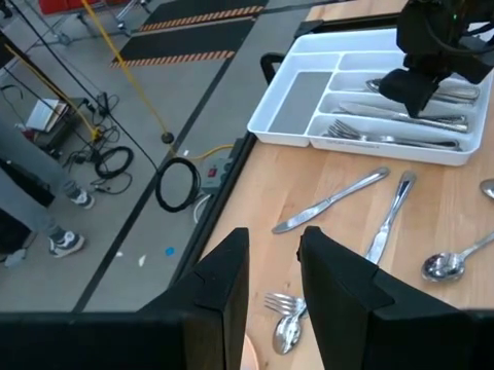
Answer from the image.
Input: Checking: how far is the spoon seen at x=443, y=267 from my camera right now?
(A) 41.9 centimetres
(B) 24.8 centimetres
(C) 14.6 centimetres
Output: (A)
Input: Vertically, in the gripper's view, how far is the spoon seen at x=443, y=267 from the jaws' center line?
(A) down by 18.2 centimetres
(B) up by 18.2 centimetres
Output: (A)
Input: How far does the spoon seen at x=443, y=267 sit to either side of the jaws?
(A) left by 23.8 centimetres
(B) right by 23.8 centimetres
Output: (B)
